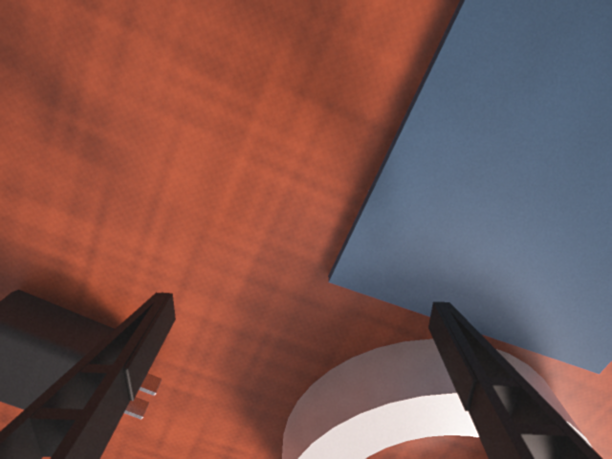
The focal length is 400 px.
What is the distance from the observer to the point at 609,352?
0.443 ft

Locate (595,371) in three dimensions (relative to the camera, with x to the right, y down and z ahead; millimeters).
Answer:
(101, 49, 139)

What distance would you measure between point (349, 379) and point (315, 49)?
0.336 feet

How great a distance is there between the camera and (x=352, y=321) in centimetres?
13.5

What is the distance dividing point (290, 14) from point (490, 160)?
0.064m

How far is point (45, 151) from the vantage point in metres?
0.112

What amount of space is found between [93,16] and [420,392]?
13.4 cm

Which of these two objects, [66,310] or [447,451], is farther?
[447,451]

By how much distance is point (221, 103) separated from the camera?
0.348 ft

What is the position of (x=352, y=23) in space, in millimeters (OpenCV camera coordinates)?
(11, -51, 98)

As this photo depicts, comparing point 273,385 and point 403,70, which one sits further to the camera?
point 273,385

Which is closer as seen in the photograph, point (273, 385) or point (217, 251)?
point (217, 251)

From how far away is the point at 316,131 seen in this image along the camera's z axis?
0.358 feet

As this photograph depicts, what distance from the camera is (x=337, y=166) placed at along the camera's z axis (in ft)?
0.371

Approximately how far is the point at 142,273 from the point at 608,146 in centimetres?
14.0

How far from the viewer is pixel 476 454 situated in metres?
0.162

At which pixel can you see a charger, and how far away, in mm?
(48, 349), 118 mm

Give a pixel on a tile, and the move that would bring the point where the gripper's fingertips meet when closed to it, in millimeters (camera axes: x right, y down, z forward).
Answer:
(502,183), offset (56, -34, 5)

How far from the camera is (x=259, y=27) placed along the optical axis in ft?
0.324
